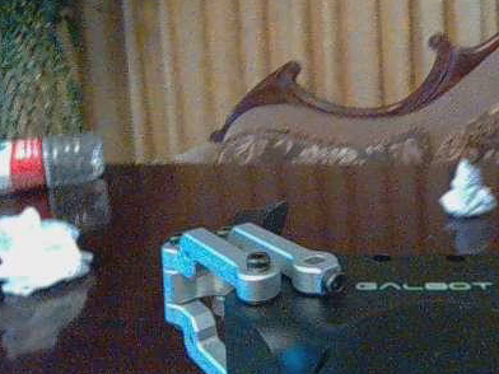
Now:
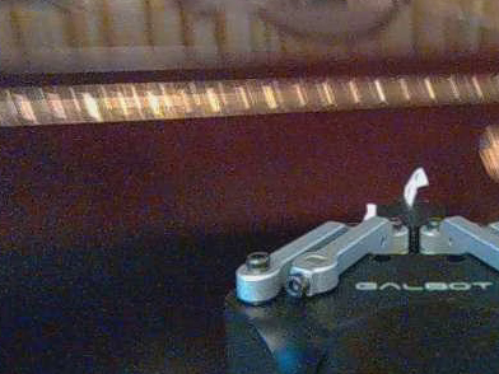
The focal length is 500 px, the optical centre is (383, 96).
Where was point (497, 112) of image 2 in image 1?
out of view
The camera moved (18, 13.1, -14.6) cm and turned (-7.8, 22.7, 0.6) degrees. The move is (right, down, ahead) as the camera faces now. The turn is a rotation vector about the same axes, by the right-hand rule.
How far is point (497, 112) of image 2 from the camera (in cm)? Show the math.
Same point in image 1: out of view, so can't triangulate
Depth by eye ≈ 45.6 cm
